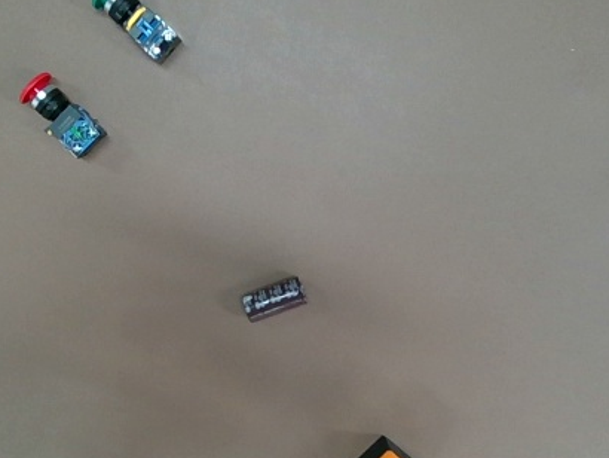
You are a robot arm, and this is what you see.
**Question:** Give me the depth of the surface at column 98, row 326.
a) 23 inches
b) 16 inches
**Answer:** a

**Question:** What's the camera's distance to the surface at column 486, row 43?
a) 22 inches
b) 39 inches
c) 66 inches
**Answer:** a

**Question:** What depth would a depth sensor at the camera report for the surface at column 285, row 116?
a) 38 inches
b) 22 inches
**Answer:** b

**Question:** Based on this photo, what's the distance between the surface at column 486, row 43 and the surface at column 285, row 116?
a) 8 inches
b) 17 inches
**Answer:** a

